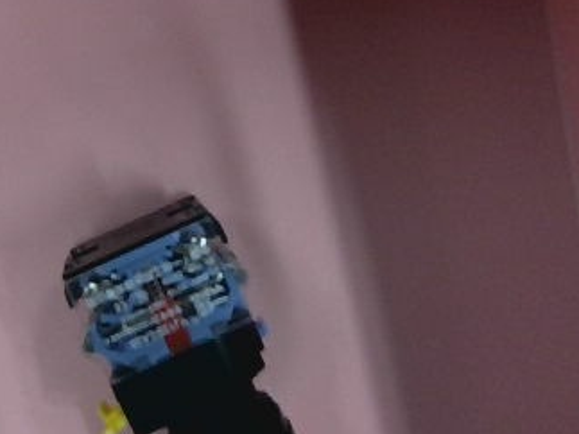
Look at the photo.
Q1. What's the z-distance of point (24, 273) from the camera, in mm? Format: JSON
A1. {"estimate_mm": 190}

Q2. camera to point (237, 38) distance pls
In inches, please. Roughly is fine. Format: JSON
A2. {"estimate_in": 7}

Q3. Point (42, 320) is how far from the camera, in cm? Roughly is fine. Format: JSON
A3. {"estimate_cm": 19}

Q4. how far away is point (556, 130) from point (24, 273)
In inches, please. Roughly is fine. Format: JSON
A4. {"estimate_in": 5}

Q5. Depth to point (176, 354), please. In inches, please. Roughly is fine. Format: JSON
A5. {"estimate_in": 7}

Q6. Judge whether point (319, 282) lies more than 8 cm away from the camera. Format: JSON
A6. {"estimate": true}

